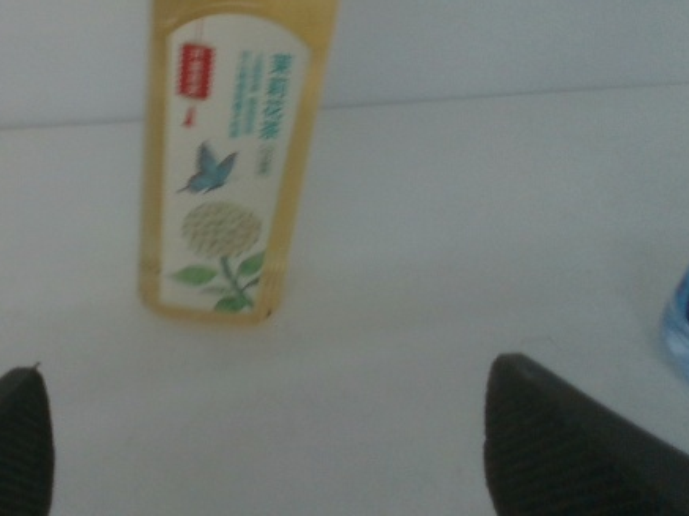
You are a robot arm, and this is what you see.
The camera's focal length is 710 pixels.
end effector tip to the bottle at (x=246, y=0) distance:
13.3 cm
